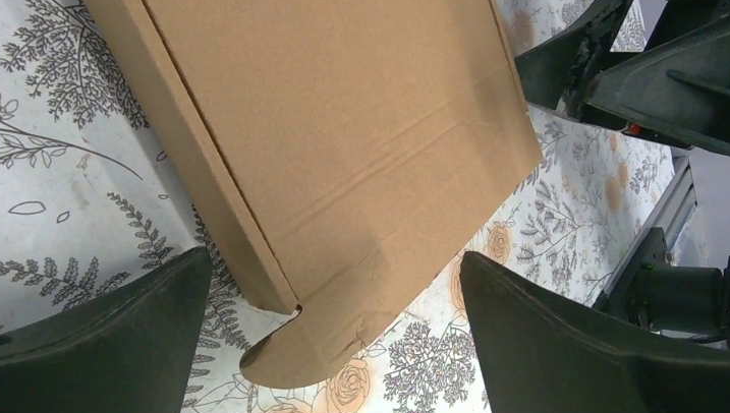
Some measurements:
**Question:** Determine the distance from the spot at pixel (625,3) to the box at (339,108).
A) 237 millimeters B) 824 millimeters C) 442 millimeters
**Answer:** A

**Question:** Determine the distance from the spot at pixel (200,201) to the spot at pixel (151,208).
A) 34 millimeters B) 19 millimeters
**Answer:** B

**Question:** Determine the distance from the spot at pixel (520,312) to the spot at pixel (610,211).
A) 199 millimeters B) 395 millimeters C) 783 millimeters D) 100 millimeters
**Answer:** B

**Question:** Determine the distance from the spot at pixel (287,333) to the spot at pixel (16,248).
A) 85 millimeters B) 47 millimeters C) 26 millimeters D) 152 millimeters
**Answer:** A

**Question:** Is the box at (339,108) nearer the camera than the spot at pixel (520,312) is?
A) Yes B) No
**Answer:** B

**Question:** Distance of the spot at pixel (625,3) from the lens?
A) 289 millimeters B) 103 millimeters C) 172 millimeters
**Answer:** A

